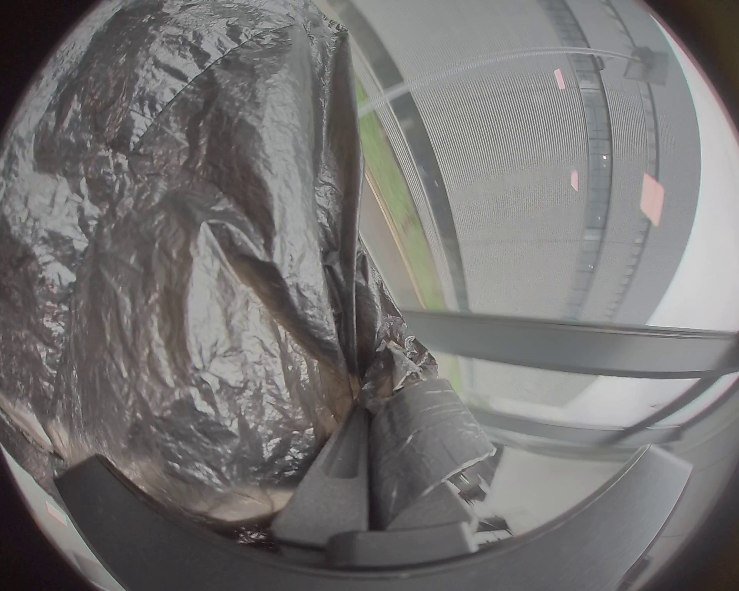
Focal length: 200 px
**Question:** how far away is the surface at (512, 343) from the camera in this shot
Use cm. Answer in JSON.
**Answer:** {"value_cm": 61.7}

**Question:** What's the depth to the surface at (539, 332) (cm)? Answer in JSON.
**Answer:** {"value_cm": 57.9}

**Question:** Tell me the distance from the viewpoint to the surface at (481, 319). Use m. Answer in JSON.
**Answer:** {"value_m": 0.730}

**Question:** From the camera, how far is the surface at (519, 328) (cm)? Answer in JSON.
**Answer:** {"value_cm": 63.0}

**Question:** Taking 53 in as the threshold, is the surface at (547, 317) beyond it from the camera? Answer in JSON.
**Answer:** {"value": false}

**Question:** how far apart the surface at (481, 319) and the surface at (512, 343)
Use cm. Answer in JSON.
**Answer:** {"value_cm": 15.3}

